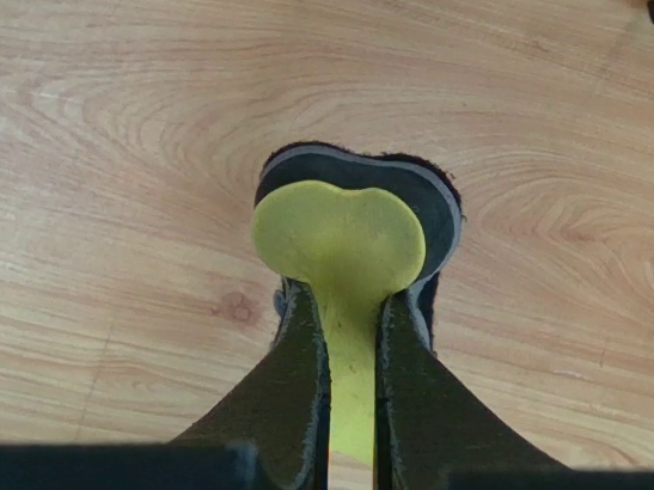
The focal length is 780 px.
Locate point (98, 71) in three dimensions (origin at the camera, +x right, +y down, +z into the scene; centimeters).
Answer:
(-7.2, -5.5, 24.5)

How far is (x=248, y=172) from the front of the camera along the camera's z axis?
262mm

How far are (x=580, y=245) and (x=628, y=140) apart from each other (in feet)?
0.14

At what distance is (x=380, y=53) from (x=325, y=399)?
0.18 metres

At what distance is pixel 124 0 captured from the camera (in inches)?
9.45

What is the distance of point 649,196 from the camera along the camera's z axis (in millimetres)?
291

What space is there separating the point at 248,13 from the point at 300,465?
7.93 inches

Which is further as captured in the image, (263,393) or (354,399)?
(354,399)

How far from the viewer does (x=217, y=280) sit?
0.27 meters

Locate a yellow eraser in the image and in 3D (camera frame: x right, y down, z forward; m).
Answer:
(341, 242), at (0.003, -0.001, 0.132)

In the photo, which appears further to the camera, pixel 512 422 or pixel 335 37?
pixel 512 422

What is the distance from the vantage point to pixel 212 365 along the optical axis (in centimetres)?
27.8

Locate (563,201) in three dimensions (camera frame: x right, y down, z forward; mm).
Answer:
(88, -16, 285)

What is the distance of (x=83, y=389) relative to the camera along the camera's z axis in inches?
10.73

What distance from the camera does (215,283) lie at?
27.0 centimetres

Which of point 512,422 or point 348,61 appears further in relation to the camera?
point 512,422

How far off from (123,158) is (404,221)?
0.15 metres

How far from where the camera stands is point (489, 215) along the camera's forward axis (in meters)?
0.28
